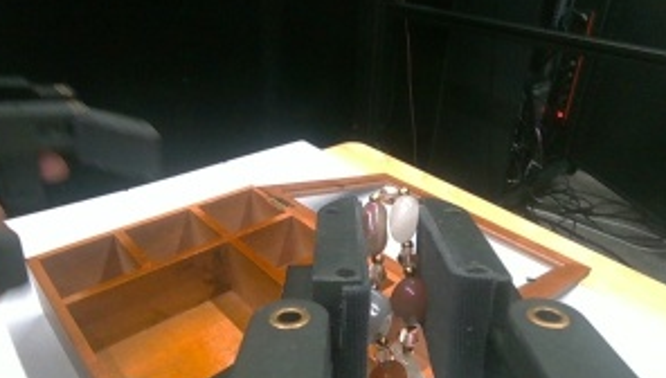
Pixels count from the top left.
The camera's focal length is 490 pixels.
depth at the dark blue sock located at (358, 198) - can't see any dark blue sock
